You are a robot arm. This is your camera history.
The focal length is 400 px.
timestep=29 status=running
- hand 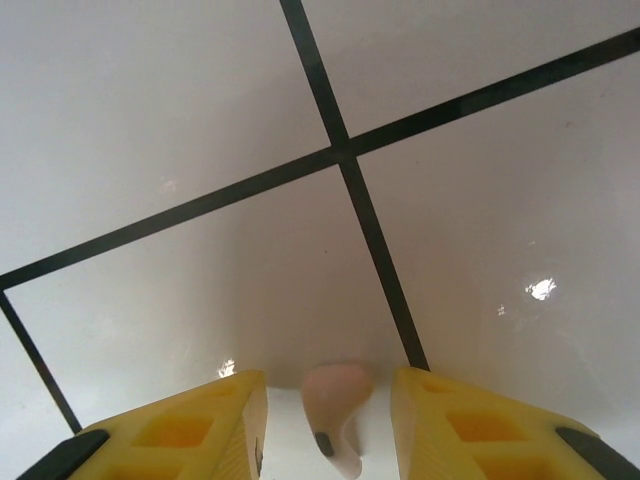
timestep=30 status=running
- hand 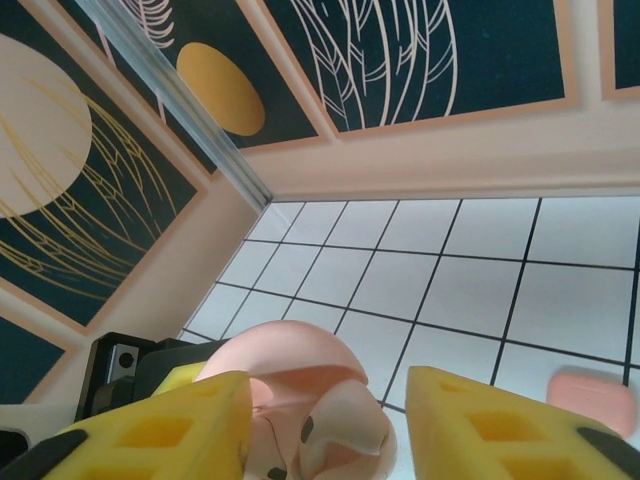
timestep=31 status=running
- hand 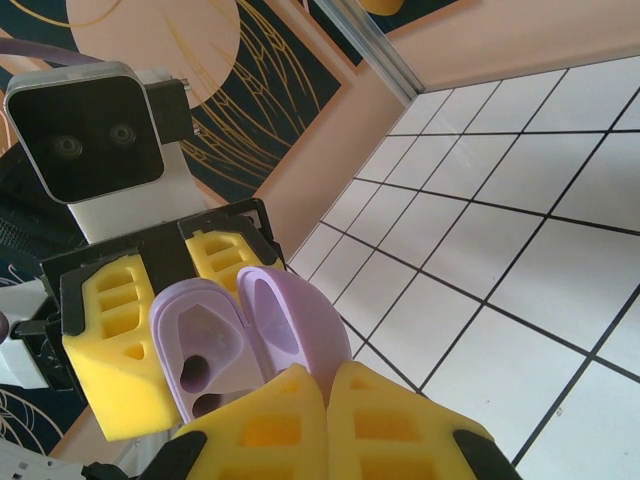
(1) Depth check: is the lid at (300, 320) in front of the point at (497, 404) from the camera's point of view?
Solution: yes
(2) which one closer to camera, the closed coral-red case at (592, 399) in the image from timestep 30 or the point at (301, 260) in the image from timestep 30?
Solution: closed coral-red case at (592, 399) in the image from timestep 30
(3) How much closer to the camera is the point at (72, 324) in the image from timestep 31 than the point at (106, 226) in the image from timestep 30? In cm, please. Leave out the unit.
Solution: 53.7
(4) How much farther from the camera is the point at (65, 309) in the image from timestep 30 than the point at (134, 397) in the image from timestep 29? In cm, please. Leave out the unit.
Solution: 50.1
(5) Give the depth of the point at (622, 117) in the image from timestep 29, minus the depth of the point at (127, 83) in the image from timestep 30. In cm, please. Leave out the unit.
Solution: -58.5
